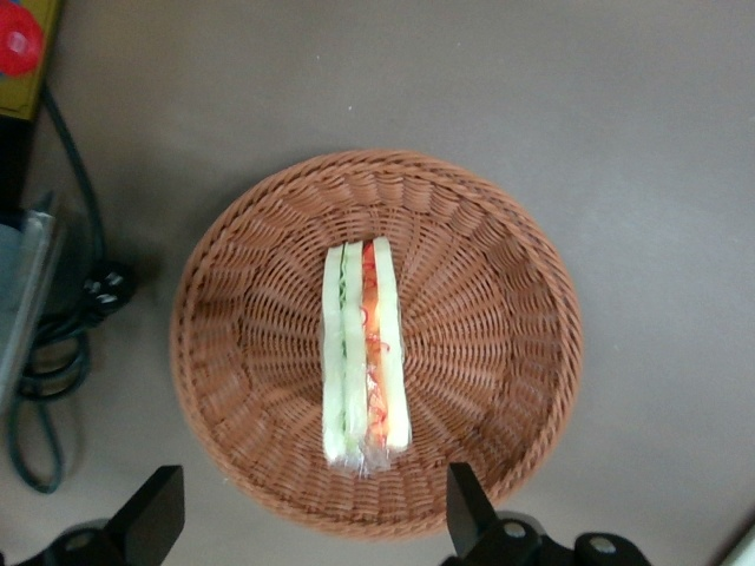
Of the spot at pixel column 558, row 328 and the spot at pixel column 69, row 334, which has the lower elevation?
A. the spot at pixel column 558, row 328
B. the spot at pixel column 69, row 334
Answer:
B
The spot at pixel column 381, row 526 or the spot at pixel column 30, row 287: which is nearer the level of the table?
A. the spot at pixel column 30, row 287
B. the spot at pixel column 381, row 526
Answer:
B
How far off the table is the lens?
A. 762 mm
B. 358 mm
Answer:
B
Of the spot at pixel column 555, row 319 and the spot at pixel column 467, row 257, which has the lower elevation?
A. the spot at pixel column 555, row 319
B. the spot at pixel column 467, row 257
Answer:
B
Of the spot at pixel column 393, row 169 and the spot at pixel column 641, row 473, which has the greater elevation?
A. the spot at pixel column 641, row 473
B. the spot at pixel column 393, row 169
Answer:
B
